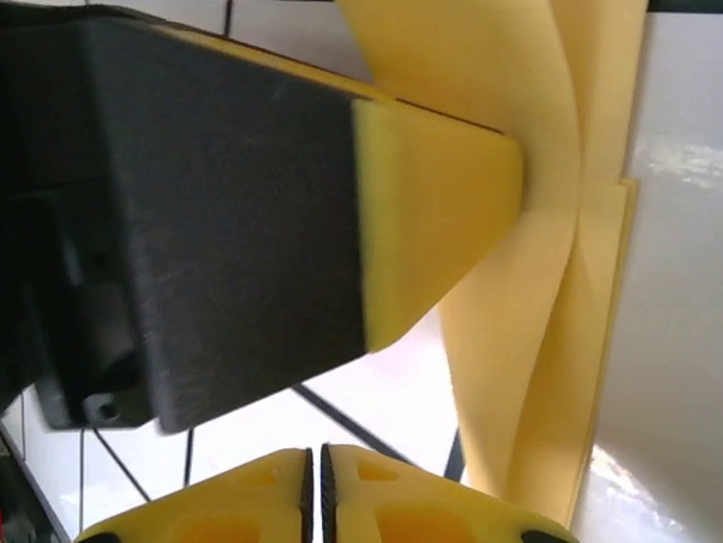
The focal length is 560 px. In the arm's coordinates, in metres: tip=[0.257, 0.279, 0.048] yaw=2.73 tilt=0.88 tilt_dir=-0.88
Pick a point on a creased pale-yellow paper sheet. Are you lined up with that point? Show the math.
Creased pale-yellow paper sheet: pixel (506, 28)
Spot straight below the gripper: (449, 415)
Error right in the image ≈ 0.014 m
Error up in the image ≈ 0.075 m
Image right, in the arm's axes = (cos(yaw), sin(yaw)) = (cos(2.73), sin(2.73)) = (-0.916, 0.400)
Image up, in the arm's axes = (-sin(yaw), cos(yaw)) = (-0.400, -0.916)
Move = error right × image right + error up × image up = 0.014 × (-0.916, 0.400) + 0.075 × (-0.400, -0.916) = (-0.043, -0.063) m
New position = tip + move = (0.257, 0.279) + (-0.043, -0.063) = (0.214, 0.216) m
Length of the move = √((-0.043)² + (-0.063)²) = 0.076 m
Lined up (within 0.02 m)? 0.076 ≥ 0.02, so no
